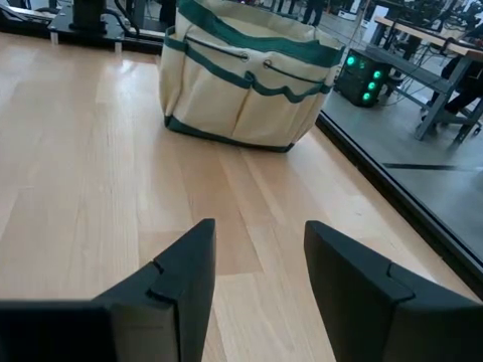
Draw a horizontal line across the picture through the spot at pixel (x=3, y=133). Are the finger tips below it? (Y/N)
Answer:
Y
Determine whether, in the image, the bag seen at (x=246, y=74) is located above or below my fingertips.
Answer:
above
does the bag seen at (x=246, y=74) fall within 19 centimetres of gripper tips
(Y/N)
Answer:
N
